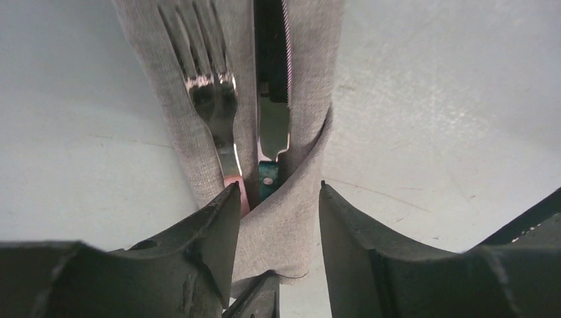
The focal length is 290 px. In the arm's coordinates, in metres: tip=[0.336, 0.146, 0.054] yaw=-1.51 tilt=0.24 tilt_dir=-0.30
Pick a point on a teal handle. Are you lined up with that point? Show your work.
Teal handle: at (269, 180)
Spot straight below the gripper: (276, 164)
Offset right in the picture ≈ -0.005 m
Offset up in the picture ≈ -0.011 m
Picture right, in the arm's axes = (cos(yaw), sin(yaw)) = (cos(-1.51), sin(-1.51)) = (0.061, -0.998)
Picture up, in the arm's axes = (-sin(yaw), cos(yaw)) = (0.998, 0.061)
Move = offset right · picture right + offset up · picture up = -0.005 · (0.061, -0.998) + (-0.011) · (0.998, 0.061) = (-0.011, 0.004) m
Target = tip + move = (0.336, 0.146) + (-0.011, 0.004) = (0.325, 0.150) m
Distance to move = √((-0.011)² + 0.004²) = 0.012 m
Lined up (within 0.02 m)? 0.012 < 0.02, so yes
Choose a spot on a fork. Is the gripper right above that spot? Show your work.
Fork: at (190, 18)
Spot straight below the gripper: (276, 164)
Offset right in the picture ≈ -0.032 m
Offset up in the picture ≈ 0.081 m
Picture right, in the arm's axes = (cos(yaw), sin(yaw)) = (cos(-1.51), sin(-1.51)) = (0.061, -0.998)
Picture up, in the arm's axes = (-sin(yaw), cos(yaw)) = (0.998, 0.061)
Move = offset right · picture right + offset up · picture up = -0.032 · (0.061, -0.998) + 0.081 · (0.998, 0.061) = (0.079, 0.037) m
Target = tip + move = (0.336, 0.146) + (0.079, 0.037) = (0.415, 0.183) m
Distance to move = √(0.079² + 0.037²) = 0.087 m
Lined up (within 0.02 m)? 0.087 ≥ 0.02, so no
